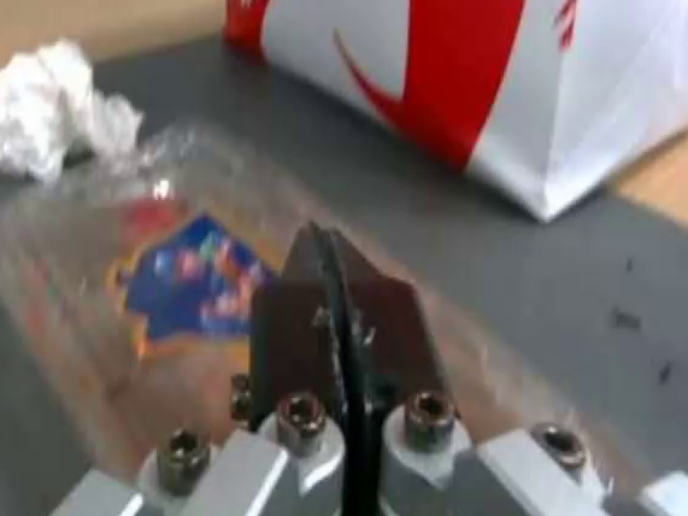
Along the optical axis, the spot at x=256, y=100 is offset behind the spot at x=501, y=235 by 95mm.
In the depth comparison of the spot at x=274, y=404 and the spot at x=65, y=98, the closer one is the spot at x=274, y=404.
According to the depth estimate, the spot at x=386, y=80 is 332mm from the camera.
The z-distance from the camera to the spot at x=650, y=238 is 311mm.
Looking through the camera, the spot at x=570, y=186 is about 313mm away.
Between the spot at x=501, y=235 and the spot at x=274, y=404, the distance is 224mm.
